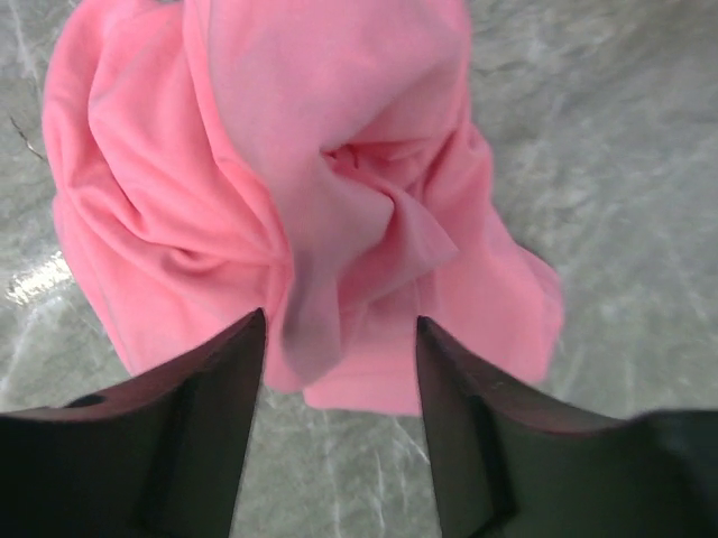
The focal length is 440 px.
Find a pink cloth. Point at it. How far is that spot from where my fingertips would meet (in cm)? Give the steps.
Where the fingertips would meet: pixel (339, 324), depth ≈ 14.9 cm
Pink cloth: pixel (281, 156), depth ≈ 10.1 cm
Ahead = object depth - fingertip depth = 10.1 - 14.9 = -4.8 cm
Right of the fingertips ≈ -1.2 cm
Down from the fingertips ≈ -4.4 cm
Straight-line distance = √(ahead² + right² + down²) = √((-4.8)² + (-1.2)² + (-4.4)²) = 6.6 cm
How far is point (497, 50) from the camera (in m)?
0.24
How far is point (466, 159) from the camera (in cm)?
22.1
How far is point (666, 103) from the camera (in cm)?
25.9
